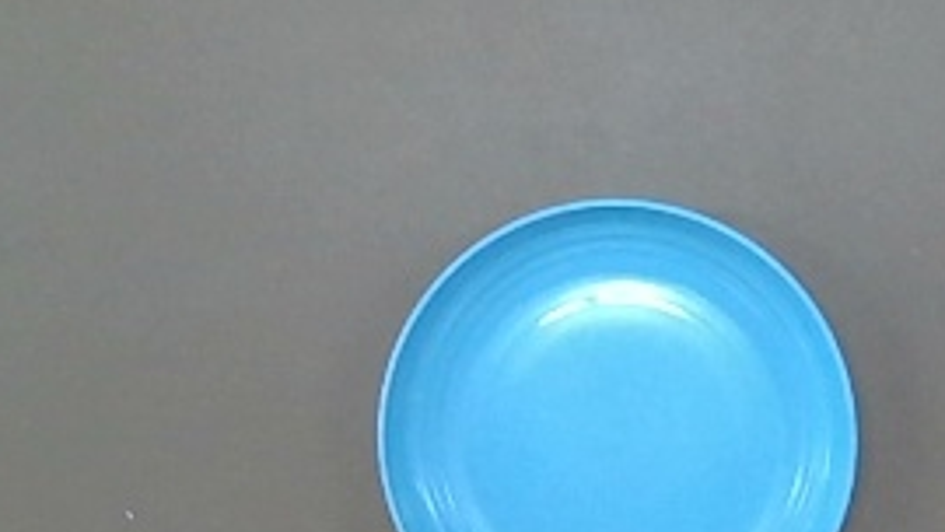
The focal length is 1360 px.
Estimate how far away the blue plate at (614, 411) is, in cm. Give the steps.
Physical span ≈ 19.6 cm
Edge pixels: (379, 437), (855, 437)
Apparent span = 855 - 379 = 476 px
Depth = focal length · physical span / apparent span = 1360 · 19.6 / 476 = 56.0 cm
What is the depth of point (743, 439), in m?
0.573
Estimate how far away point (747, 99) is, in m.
0.572
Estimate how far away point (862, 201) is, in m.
0.573
